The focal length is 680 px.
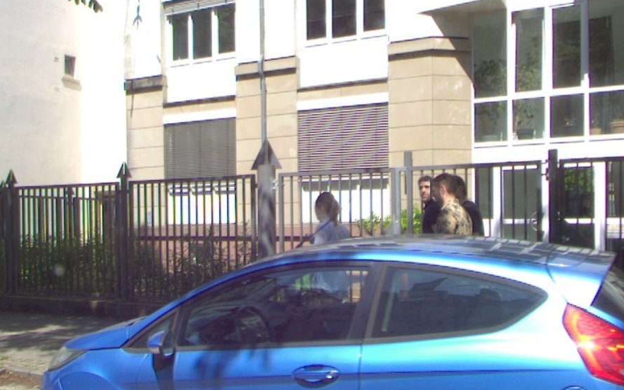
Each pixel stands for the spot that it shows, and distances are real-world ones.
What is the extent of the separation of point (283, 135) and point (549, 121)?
5.62m

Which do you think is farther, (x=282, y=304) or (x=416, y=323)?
(x=282, y=304)

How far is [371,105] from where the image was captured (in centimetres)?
1487

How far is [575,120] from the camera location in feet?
45.4

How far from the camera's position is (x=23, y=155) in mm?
23527

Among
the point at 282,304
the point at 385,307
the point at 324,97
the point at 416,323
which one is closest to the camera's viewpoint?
the point at 385,307

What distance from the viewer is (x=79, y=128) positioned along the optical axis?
26.0 m

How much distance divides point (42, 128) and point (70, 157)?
5.28 feet

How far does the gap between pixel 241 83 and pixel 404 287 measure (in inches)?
527

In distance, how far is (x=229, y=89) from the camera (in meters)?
16.6

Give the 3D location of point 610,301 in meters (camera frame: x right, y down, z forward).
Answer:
(1.29, 0.45, 3.05)

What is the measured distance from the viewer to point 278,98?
51.6ft

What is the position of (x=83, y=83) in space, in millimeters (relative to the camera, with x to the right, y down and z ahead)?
(-8901, -4156, 26316)

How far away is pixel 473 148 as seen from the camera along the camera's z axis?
14360 mm

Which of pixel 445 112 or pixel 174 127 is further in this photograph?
pixel 174 127

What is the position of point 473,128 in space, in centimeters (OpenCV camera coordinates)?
(329, -131, 1438)

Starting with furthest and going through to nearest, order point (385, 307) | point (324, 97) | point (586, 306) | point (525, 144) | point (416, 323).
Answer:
point (324, 97), point (525, 144), point (416, 323), point (385, 307), point (586, 306)

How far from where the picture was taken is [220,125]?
16.5 metres

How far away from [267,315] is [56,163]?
22.4 meters

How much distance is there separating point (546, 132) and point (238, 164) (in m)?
6.87

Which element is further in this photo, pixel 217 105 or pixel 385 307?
pixel 217 105

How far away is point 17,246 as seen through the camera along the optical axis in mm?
11150

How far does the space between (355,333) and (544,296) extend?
1.97 metres
